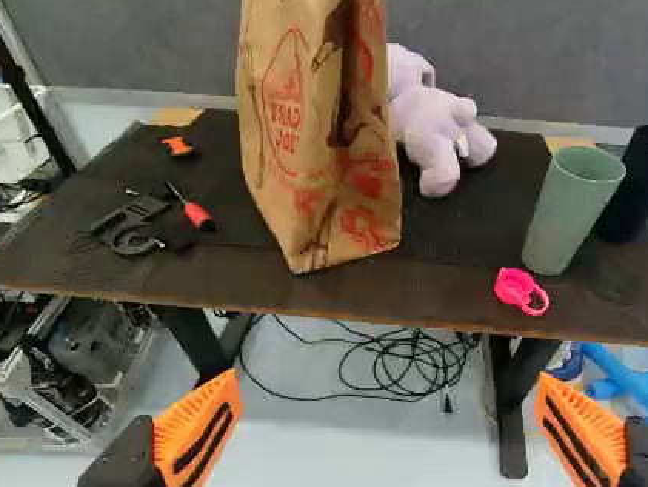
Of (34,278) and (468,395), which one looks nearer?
(34,278)

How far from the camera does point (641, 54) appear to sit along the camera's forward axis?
0.744m

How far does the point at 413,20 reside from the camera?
0.842 metres

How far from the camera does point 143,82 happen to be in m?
1.115

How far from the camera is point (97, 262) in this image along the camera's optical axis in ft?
2.025

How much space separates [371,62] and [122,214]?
498 millimetres

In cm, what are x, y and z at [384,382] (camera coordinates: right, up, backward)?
(18.4, -43.7, -109.2)

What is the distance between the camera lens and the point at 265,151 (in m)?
0.649

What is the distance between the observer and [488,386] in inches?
40.85

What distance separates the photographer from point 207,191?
0.748m

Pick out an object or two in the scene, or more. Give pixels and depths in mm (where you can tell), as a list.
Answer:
- brown paper bag (299,174)
- lilac plush toy (436,128): 671 mm
- black cup (645,184): 492 mm
- green cup (570,214): 440 mm

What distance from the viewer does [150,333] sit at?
1.255 m

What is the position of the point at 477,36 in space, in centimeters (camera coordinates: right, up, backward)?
(33.2, 44.0, -82.0)

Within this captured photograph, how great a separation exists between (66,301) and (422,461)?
94.1cm

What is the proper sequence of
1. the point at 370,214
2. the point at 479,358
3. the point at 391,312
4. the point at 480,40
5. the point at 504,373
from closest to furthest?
the point at 391,312, the point at 370,214, the point at 480,40, the point at 504,373, the point at 479,358

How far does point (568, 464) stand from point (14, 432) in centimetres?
134.5

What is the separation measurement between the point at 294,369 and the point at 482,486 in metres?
0.651

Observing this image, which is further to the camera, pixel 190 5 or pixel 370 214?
pixel 190 5
